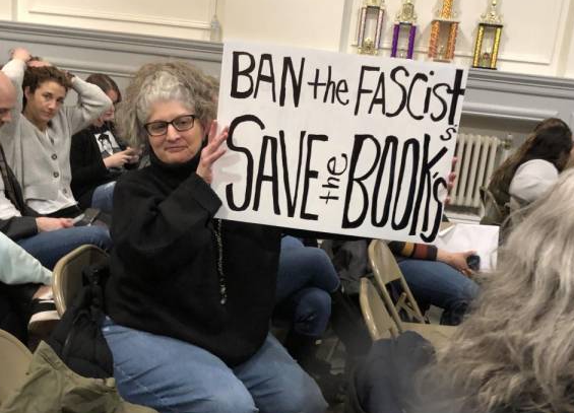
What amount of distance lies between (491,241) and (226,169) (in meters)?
1.43

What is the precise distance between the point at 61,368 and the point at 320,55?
2.99ft

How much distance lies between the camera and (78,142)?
309cm

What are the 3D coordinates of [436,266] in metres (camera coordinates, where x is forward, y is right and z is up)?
(2.44, 0.65, -0.26)

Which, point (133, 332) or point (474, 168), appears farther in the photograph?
point (474, 168)

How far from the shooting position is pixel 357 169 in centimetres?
141

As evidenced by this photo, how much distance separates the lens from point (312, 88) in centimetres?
136

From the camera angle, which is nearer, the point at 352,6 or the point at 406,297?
the point at 406,297

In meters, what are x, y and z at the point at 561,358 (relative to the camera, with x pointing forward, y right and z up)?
(0.69, 0.34, -0.19)

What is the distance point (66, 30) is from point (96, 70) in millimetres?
377

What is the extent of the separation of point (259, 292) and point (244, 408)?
32 cm

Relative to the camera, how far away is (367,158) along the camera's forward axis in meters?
1.40

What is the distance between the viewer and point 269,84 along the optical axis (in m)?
1.35

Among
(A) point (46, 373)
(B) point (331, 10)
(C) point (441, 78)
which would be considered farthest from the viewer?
(B) point (331, 10)

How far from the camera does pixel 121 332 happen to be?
149 cm

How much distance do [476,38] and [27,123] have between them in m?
3.54

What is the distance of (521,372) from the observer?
28.8 inches

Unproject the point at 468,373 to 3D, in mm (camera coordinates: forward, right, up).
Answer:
(783, 256, -236)

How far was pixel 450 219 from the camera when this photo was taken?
4.90 meters

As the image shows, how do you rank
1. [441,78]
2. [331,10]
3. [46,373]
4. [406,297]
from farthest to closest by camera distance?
[331,10] > [406,297] > [441,78] > [46,373]

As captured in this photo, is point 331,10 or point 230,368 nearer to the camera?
point 230,368

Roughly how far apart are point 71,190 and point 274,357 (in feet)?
6.31

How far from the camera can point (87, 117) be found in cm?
308
